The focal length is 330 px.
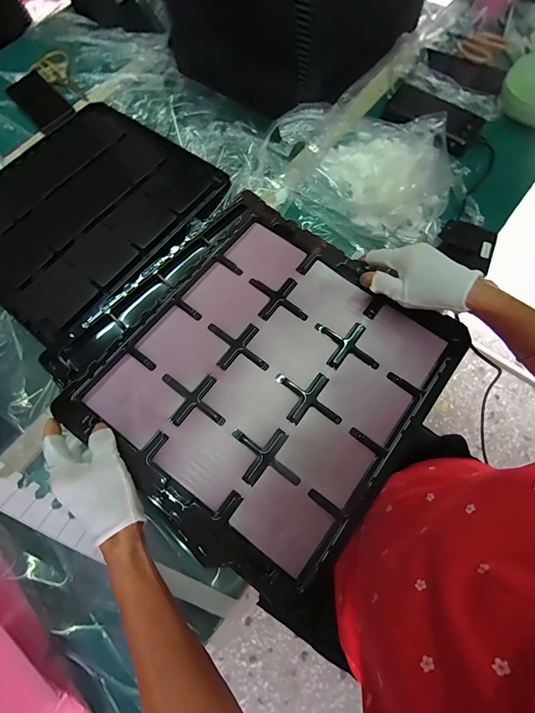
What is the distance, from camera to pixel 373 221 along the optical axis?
1.534 ft

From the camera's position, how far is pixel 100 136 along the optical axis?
56.8 cm

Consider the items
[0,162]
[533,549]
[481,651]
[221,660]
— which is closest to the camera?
[481,651]

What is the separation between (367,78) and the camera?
0.62 meters

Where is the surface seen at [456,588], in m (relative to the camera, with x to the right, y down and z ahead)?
(0.135, 0.166, 0.233)

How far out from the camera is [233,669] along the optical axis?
90.8 centimetres

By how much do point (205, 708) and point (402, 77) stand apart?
893 millimetres

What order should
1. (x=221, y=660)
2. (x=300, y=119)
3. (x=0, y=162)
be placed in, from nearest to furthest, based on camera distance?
(x=300, y=119), (x=0, y=162), (x=221, y=660)

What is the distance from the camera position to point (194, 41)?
730 mm

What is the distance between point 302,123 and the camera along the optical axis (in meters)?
0.53

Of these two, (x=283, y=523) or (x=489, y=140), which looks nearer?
(x=283, y=523)

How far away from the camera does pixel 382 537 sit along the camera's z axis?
35.6 cm

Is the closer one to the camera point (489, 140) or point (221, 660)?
point (489, 140)

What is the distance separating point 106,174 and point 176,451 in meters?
0.48

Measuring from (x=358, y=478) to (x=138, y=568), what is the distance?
9.14 inches

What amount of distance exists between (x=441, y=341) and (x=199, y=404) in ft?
0.98

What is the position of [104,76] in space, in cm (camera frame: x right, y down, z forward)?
(-32.6, -56.1, 65.3)

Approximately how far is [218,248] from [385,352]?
0.824 feet

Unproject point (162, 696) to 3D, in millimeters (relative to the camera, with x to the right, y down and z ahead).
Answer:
(-82, 266, 255)

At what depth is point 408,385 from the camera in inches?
15.15

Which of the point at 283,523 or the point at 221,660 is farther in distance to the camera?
the point at 221,660

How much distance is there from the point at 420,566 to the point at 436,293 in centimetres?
26.2

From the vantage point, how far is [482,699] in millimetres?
178
